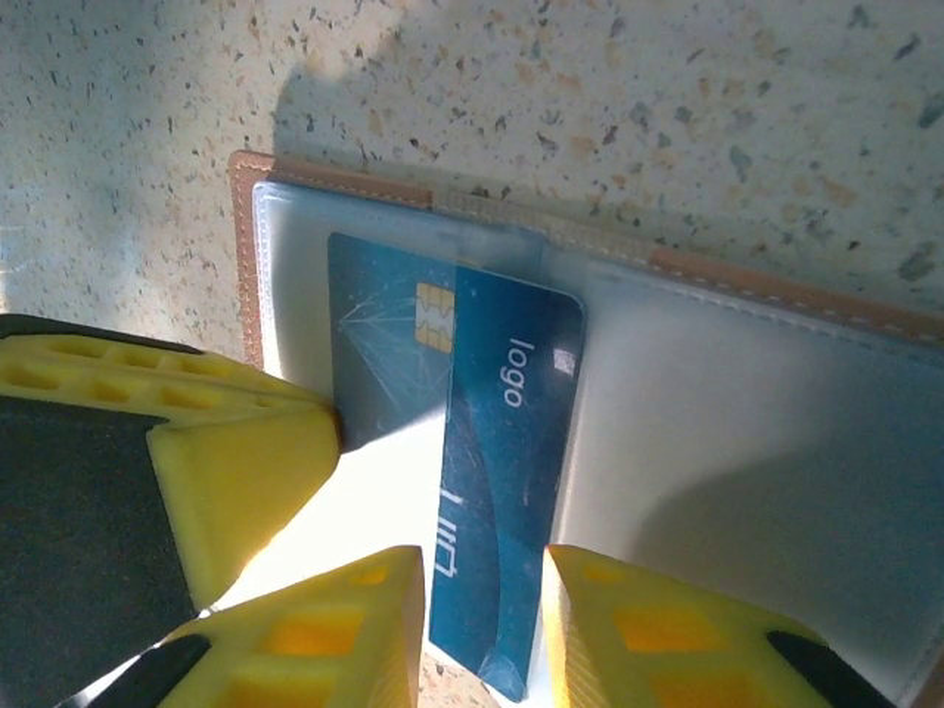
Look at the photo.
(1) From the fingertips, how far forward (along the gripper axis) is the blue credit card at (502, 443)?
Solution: 2.0 centimeters.
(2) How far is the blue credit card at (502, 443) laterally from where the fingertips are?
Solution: Right by 0.4 centimeters.
